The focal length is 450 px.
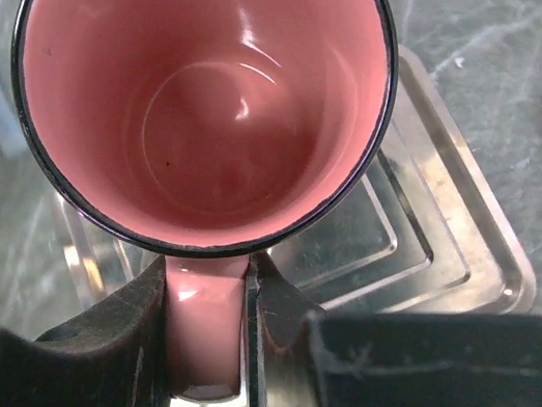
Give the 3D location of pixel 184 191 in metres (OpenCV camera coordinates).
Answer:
(-0.031, -0.004, 0.158)

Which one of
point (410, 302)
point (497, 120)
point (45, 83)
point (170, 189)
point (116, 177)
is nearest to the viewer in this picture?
point (45, 83)

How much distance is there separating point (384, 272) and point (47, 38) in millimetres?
329

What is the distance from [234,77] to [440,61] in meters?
0.32

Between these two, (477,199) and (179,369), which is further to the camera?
(477,199)

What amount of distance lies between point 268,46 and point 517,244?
12.42 inches

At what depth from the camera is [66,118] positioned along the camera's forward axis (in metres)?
0.11

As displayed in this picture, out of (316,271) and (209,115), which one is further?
(316,271)

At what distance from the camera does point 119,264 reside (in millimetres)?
381

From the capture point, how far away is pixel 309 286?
378 millimetres

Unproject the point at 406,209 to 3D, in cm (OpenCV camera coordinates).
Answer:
(11.3, 0.5, 38.9)

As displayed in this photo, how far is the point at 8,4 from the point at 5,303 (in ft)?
0.97

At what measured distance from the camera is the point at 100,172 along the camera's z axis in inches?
4.64

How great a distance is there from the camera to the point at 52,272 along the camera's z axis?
1.251ft

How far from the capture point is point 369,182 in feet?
1.29

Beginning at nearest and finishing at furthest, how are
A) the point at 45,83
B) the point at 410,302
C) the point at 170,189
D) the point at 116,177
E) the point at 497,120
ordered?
the point at 45,83, the point at 116,177, the point at 170,189, the point at 410,302, the point at 497,120

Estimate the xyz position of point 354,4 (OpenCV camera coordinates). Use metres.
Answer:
(0.020, -0.047, 0.108)

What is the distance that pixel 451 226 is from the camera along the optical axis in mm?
387

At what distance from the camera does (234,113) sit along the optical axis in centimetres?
15.8

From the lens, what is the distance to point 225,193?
0.518ft

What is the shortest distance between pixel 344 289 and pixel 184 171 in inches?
9.88

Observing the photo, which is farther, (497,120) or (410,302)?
(497,120)

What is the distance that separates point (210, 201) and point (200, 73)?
4.5 centimetres
